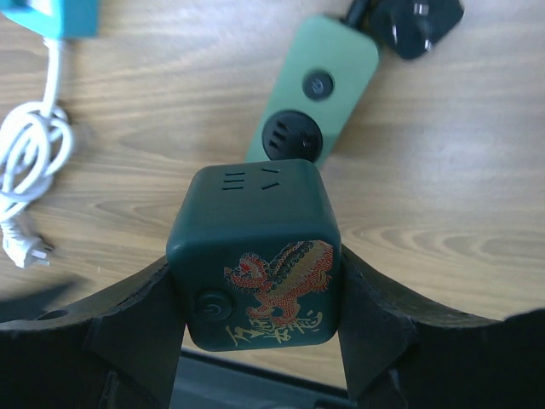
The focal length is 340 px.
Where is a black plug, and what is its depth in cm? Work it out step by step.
Location: (411, 25)
Opposite edges: (371, 29), (451, 29)
Size in pixels = 451 - 371 = 80 px
Real size ≈ 3.7 cm
Distance from the camera = focal length × real size / size in pixels = 340 × 3.7 / 80 = 15.7 cm
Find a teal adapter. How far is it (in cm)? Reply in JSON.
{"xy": [55, 19], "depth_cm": 20.7}
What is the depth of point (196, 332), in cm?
12.3
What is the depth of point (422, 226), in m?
0.229
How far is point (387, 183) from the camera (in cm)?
22.3
